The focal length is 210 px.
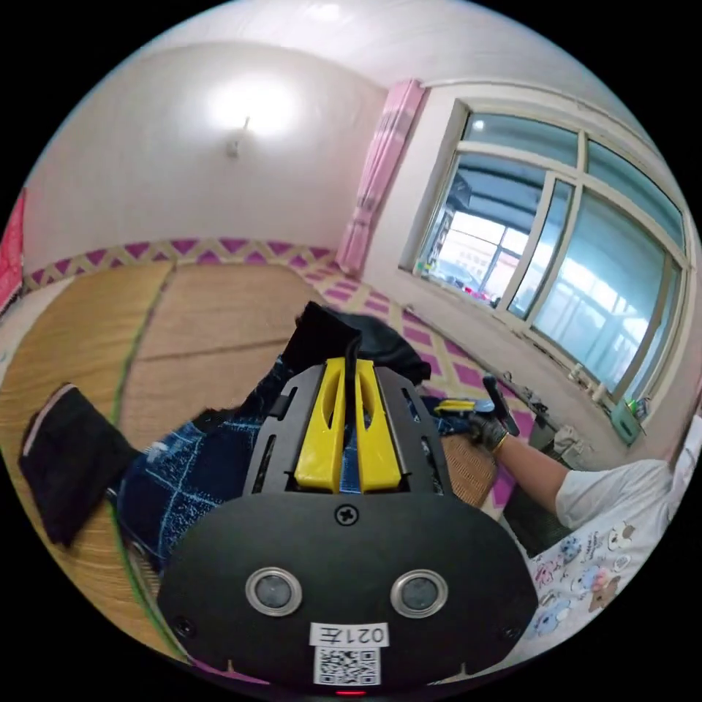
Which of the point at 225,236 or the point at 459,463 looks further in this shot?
the point at 225,236

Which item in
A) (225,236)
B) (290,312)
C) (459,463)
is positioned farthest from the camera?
(225,236)

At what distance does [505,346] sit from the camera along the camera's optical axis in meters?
1.050

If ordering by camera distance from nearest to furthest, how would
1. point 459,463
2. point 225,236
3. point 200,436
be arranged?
point 200,436 < point 459,463 < point 225,236

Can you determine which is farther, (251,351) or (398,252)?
(398,252)

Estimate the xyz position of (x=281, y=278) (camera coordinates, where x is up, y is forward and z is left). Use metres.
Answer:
(0.539, 1.302, 0.500)

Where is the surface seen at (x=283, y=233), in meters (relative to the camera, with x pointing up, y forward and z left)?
(1.079, 1.542, 0.622)

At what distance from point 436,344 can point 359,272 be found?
1.101 meters

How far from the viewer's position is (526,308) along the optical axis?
3.272 feet

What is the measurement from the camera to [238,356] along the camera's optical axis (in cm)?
58.8

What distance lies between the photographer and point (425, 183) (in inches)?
46.25

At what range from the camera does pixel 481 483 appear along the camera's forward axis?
1.462 ft

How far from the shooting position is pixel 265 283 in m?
1.162

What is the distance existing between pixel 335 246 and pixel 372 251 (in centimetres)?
42.5

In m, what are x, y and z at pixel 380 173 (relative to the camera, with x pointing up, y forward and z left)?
(1.548, 1.314, -0.219)

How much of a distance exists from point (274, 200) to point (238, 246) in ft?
1.571

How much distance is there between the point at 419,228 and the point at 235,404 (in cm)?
168.3

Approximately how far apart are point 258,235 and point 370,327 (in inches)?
56.73

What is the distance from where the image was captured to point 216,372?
505mm

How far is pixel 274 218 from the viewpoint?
141.2cm

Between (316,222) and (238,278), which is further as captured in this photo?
(316,222)

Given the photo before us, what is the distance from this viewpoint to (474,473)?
1.534 ft

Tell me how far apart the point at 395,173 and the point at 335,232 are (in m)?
0.793
